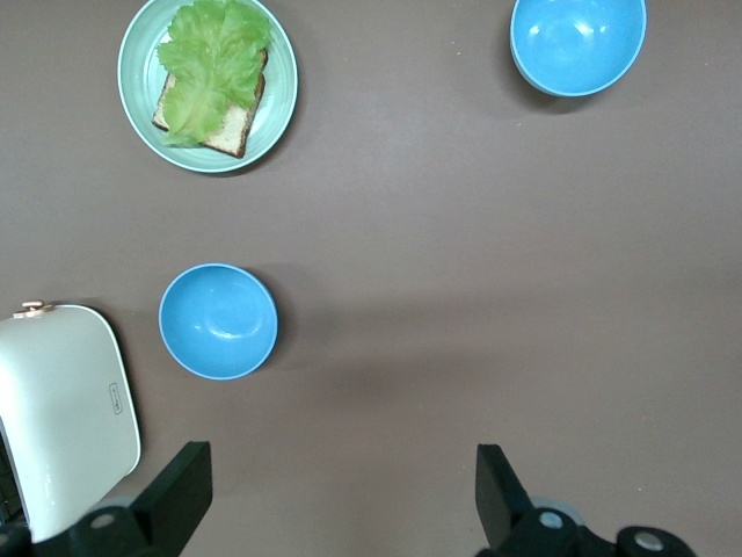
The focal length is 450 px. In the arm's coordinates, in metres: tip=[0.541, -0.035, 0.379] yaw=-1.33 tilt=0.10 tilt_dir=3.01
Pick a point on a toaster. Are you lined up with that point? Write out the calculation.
Toaster: pixel (67, 420)
Spot straight below the gripper: (378, 276)
Gap right in the picture ≈ -0.318 m
Gap up in the picture ≈ -0.126 m
Picture right, in the arm's axes = (cos(yaw), sin(yaw)) = (cos(-1.33), sin(-1.33)) = (0.238, -0.971)
Picture up, in the arm's axes = (-sin(yaw), cos(yaw)) = (0.971, 0.238)
Move = gap right · picture right + gap up · picture up = -0.318 · (0.238, -0.971) + (-0.126) · (0.971, 0.238) = (-0.198, 0.279) m
Goal = tip + move = (0.541, -0.035) + (-0.198, 0.279) = (0.343, 0.244) m
Length of the move = √((-0.198)² + 0.279²) = 0.342 m
Lined up (within 0.02 m)? 0.342 ≥ 0.02, so no
